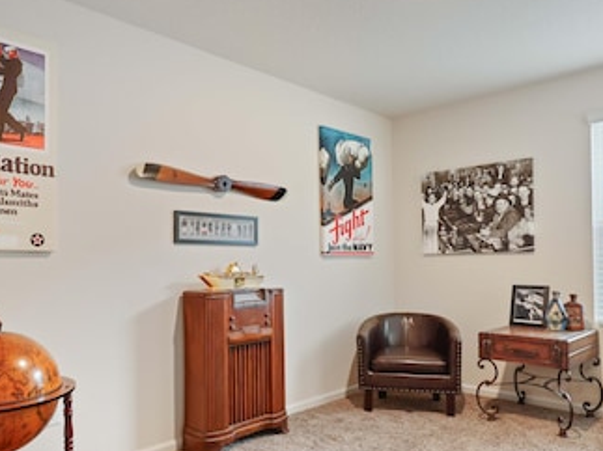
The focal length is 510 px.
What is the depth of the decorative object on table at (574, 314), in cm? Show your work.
Edge pixels: (572, 293), (576, 331)
Physical size ≈ 30.2 cm
Apparent size = √((576 - 572)² + (331 - 293)²) = 38 px
Depth = focal length · physical size / apparent size = 510 · 30.2 / 38 = 405.3 cm
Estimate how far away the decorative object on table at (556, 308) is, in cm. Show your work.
Edge pixels: (556, 290), (556, 330)
Physical size ≈ 31.3 cm
Apparent size = 330 - 290 = 40 px
Depth = focal length · physical size / apparent size = 510 · 31.3 / 40 = 399.1 cm
